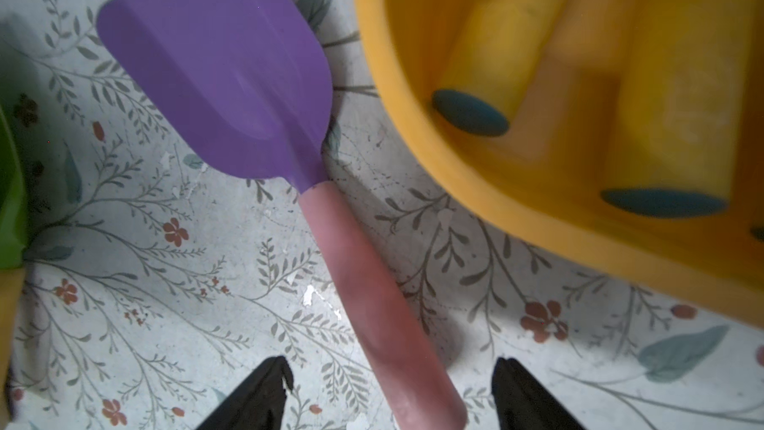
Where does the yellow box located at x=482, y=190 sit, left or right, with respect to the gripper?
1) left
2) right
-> 2) right
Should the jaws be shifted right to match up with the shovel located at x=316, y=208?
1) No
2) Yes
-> 1) No
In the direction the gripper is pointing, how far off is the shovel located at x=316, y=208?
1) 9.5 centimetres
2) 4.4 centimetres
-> 2) 4.4 centimetres
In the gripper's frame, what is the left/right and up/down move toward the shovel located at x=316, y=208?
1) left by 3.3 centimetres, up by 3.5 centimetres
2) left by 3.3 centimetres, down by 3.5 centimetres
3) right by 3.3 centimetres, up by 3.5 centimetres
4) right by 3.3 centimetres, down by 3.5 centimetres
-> 1) left by 3.3 centimetres, up by 3.5 centimetres
